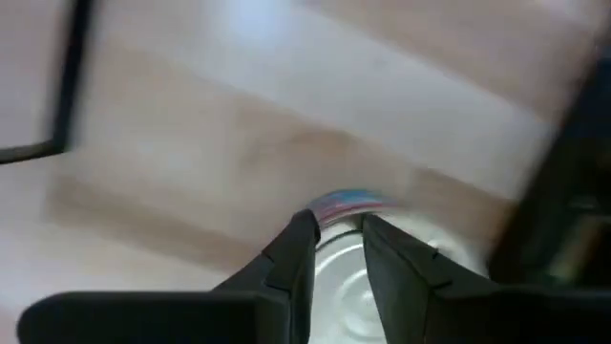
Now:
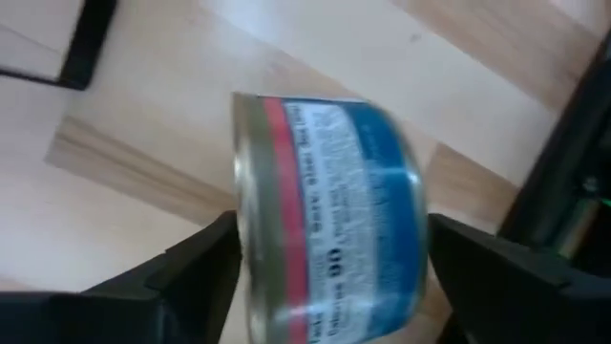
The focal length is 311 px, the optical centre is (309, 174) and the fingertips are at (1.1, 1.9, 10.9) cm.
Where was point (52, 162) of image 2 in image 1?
[51, 217]
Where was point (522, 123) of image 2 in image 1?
[512, 136]
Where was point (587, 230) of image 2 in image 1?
[590, 247]
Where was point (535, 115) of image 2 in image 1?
[525, 125]
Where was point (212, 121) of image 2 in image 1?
[199, 169]
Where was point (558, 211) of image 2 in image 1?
[555, 228]
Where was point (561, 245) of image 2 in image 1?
[561, 261]
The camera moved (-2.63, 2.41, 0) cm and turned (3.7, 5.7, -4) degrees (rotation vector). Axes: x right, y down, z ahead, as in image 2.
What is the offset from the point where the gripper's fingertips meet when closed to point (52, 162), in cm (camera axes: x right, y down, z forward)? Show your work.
Match in image 1: (51, 217)
Lens distortion: small
Without the rotation = (51, 217) rotated by (-3.7, -5.7, 4) degrees = (-13, 222)
Disparity in x = -13 - 52 = -65 px
Pixels from centre = -13 - 309 = -322 px
Depth = (focal length * move right - pixels from centre * move ahead) / disparity = (311 * (-2.63) - (-322) * 0) / (-65) = (-817.93 - 0) / (-65) = -817.93 / (-65) = 12.6 cm
Right of the camera ≈ -10.6 cm
Down from the camera ≈ -0.5 cm
From the fingertips = (right, down, depth) - fingertips = (-10.6, -0.5, 12.6) - (1.1, 1.9, 10.9) = (-11.7, -2.4, 1.7) cm
Is that point where the fingertips would close? no
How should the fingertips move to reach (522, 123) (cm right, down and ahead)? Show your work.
Match in image 1: (512, 136)
Lens distortion: small
Without the rotation = (512, 136) rotated by (-3.7, -5.7, 4) degrees = (471, 170)
Disparity in x = 471 - 522 = -51 px
Pixels from centre = 471 - 309 = 162 px
Depth = (focal length * move right - pixels from centre * move ahead) / disparity = (311 * (-2.63) - 162 * 0) / (-51) = (-817.93 - 0) / (-51) = -817.93 / (-51) = 16.0 cm
Right of the camera = (x - centre x) * depth / focal length = (522 - 309) * 16.0 / 311 = 11.0 cm
Down from the camera = (y - centre y) * depth / focal length = (123 - 174) * 16.0 / 311 = -2.6 cm
From the fingertips = (right, down, depth) - fingertips = (11.0, -2.6, 16.0) - (1.1, 1.9, 10.9) = (9.9, -4.5, 5.1) cm
Is that point where the fingertips would close? no
